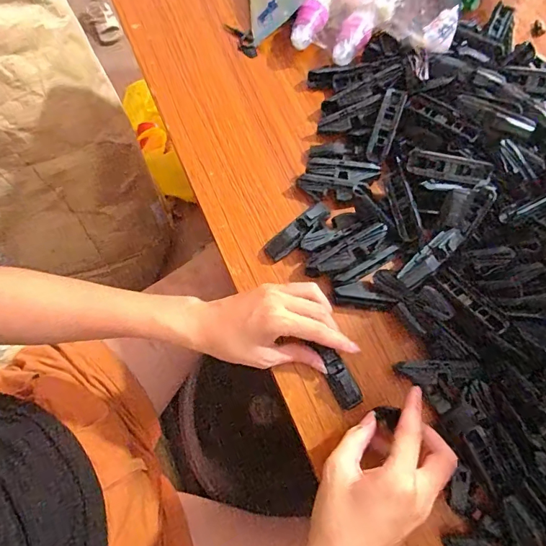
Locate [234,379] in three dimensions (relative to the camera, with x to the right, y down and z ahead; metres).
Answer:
(-0.058, 0.161, 0.624)

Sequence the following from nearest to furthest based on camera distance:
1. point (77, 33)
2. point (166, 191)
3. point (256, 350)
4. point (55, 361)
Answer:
point (256, 350), point (55, 361), point (77, 33), point (166, 191)

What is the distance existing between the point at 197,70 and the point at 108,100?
0.308 meters

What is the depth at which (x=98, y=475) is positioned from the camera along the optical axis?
43.4 centimetres

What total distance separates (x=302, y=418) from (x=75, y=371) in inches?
12.72

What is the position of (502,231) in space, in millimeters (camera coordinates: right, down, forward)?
(201, -36, 362)

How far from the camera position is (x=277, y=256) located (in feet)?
1.293

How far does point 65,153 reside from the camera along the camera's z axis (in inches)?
26.80

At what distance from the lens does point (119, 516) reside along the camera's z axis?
0.433 meters

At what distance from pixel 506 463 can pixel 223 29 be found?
20.02 inches

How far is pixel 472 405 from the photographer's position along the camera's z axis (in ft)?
1.137

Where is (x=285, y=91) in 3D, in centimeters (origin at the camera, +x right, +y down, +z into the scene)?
(1.4, -19.8, 45.1)

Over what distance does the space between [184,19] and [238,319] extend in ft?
1.180

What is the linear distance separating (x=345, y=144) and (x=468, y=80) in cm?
13.1

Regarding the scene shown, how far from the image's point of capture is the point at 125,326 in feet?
1.108

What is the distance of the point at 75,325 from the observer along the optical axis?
1.090ft

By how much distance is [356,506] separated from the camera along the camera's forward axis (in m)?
0.268

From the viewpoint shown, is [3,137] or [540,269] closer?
[540,269]

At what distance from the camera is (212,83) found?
1.476ft

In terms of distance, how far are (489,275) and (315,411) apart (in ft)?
0.623

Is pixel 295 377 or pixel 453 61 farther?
pixel 453 61

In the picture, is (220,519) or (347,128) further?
(220,519)

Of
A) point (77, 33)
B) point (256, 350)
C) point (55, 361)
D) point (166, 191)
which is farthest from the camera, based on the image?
point (166, 191)
